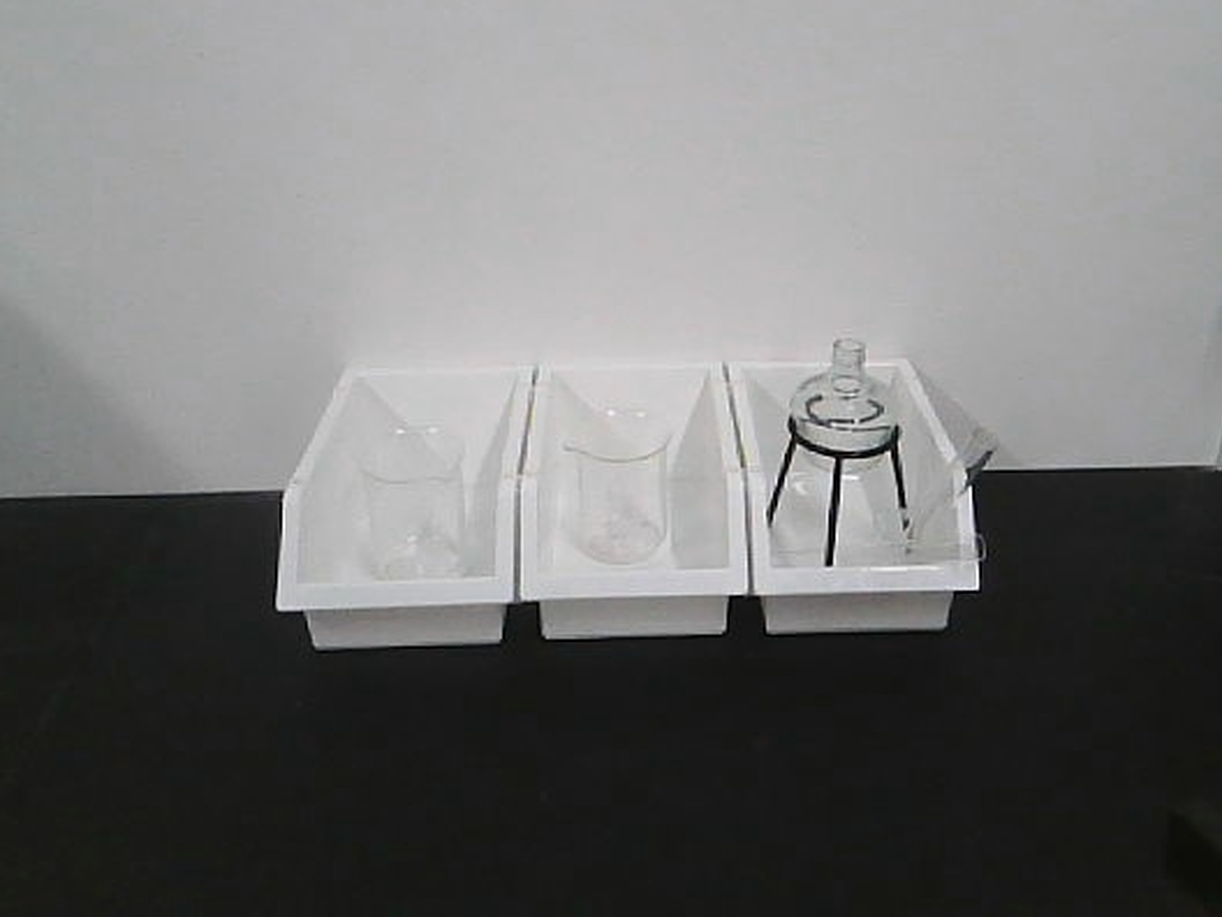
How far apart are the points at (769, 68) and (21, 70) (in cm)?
54.6
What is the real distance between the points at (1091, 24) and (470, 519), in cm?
61.7
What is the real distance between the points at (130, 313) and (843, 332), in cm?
57.9
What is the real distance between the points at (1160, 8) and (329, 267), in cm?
67.1
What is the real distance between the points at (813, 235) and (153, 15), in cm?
51.7
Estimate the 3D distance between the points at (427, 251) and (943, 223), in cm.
41.2
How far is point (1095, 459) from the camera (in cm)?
102.0
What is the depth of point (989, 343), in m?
0.96
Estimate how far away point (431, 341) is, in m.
0.94
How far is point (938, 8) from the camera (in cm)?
84.8
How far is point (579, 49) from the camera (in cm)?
84.7
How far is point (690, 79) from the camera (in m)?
0.86
